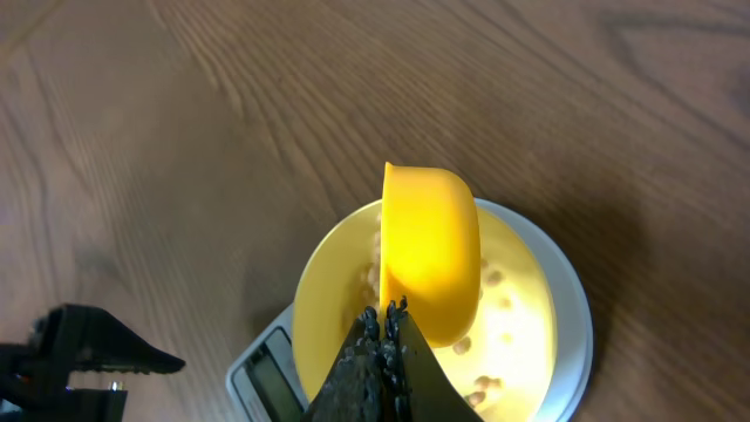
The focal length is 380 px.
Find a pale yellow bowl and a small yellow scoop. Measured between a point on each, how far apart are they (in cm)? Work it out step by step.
Pale yellow bowl: at (509, 355), depth ≈ 15.9 cm
Small yellow scoop: at (430, 258), depth ≈ 10.9 cm
Gap across the image ≈ 6.3 cm
Depth gap = 15.9 - 10.9 = 5.0 cm
Straight-line distance = √(gap across the image² + depth gap²) = √(6.3² + 5.0²) = 8.0 cm
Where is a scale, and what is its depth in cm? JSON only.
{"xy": [264, 386], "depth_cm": 25.2}
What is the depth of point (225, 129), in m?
0.379
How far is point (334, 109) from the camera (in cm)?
33.9
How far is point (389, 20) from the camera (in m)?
0.355
